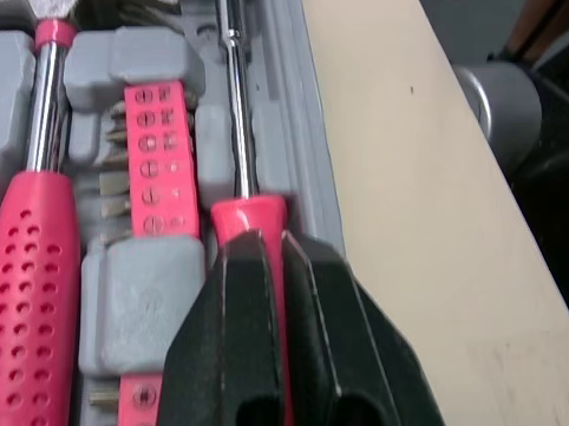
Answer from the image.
Is the pink-handled screwdriver farther from the camera than the hammer, or is it the other way around?
Answer:
the pink-handled screwdriver
how far is it the pink-handled screwdriver to the pink bit holder
Report lengths in cm.
Answer:
2.4 cm
From this photo, how wide is the pink bit holder (cm)?
Answer:
1.6 cm
